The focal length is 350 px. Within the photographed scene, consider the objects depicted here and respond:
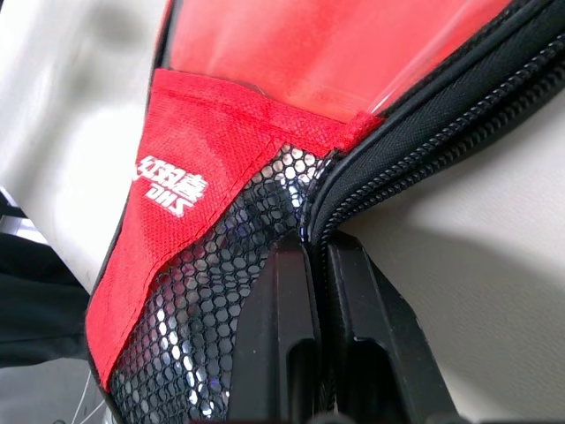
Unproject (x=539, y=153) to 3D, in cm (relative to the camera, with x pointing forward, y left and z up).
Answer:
(8.1, -6.2, 1.5)

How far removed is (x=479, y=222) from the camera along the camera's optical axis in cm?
8.8

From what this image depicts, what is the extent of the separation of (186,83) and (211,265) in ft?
0.230

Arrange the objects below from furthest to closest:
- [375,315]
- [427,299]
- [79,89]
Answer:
1. [79,89]
2. [427,299]
3. [375,315]

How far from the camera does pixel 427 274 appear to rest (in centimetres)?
9.3

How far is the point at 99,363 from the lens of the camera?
13.1 cm

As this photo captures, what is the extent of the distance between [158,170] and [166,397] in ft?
0.245

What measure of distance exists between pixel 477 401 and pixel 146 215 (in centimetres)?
11.1

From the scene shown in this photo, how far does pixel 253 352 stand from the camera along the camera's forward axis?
0.059 meters

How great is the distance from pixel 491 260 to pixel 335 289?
45mm

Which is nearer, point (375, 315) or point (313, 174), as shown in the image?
point (375, 315)

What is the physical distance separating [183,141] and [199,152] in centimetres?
1.0

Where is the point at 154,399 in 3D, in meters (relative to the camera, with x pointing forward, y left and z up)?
(0.104, 0.038, -0.056)

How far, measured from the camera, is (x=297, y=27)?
116 mm

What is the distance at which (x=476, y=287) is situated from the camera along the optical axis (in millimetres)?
88

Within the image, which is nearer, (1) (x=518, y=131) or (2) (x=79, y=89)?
(1) (x=518, y=131)

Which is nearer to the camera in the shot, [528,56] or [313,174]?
[528,56]

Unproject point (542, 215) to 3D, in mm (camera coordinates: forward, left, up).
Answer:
(82, -63, 0)

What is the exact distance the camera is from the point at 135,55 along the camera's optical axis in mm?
216

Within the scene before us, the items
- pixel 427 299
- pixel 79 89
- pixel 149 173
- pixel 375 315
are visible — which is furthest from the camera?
pixel 79 89

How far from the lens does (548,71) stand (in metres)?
0.068

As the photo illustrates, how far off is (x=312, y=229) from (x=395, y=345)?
0.033 metres

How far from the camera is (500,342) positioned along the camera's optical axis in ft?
0.277
